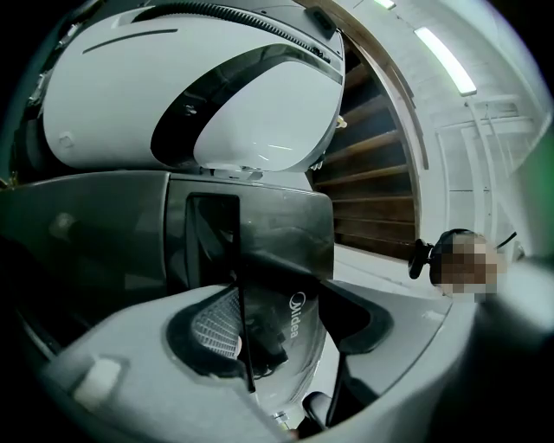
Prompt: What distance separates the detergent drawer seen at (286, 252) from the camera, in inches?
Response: 3.8 inches

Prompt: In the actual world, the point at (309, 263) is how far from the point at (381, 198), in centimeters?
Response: 137.4 centimeters

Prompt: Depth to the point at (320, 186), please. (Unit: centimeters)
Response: 175.2 centimeters

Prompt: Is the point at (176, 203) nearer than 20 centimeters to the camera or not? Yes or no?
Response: yes

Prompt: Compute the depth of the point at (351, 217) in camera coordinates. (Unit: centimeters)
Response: 153.2 centimeters

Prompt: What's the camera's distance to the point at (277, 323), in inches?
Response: 3.6 inches

